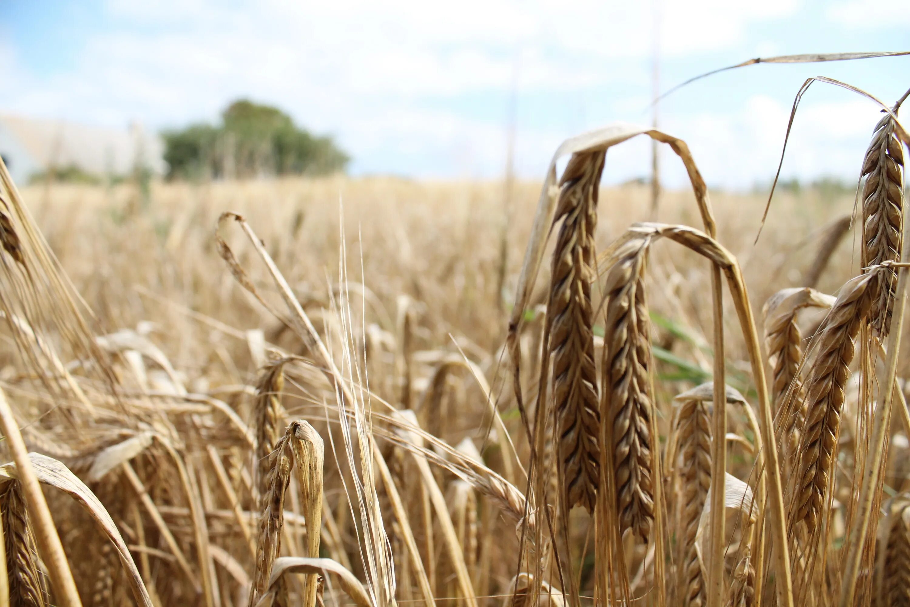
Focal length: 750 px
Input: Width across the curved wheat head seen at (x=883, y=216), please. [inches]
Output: 0.4 in.
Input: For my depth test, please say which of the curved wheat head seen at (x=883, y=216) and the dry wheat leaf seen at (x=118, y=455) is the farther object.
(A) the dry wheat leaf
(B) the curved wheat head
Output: A
